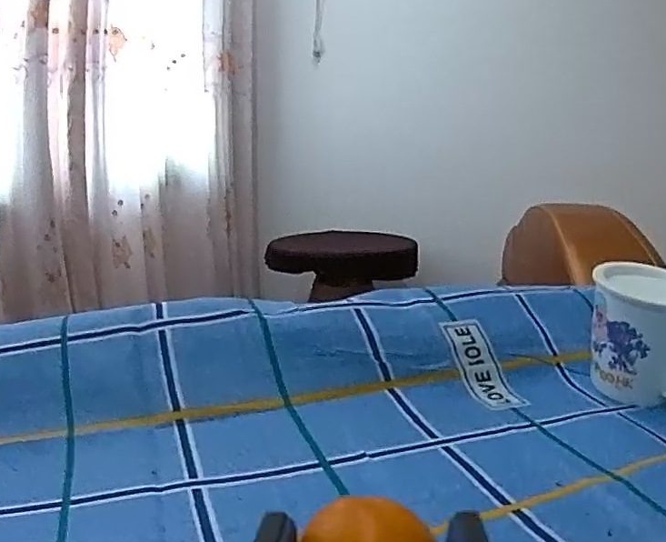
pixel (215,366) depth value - 39 cm
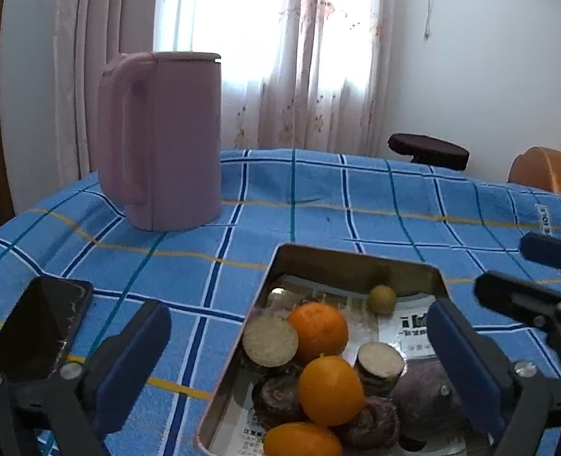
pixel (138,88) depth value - 30 cm
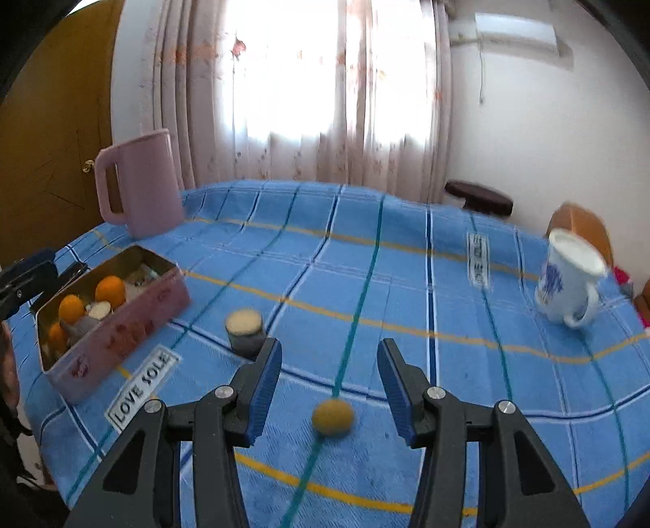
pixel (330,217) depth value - 39 cm
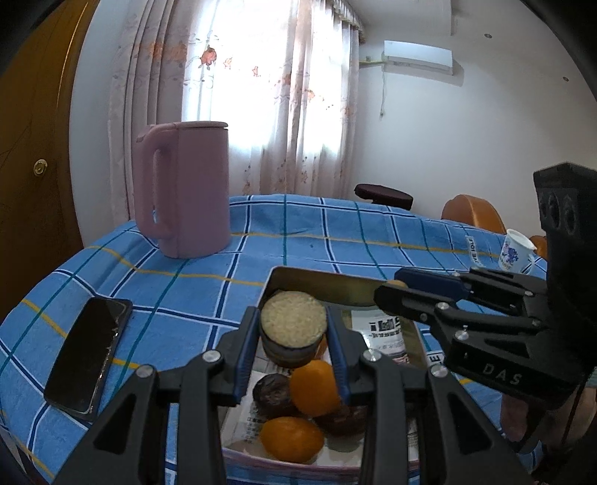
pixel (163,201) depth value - 30 cm
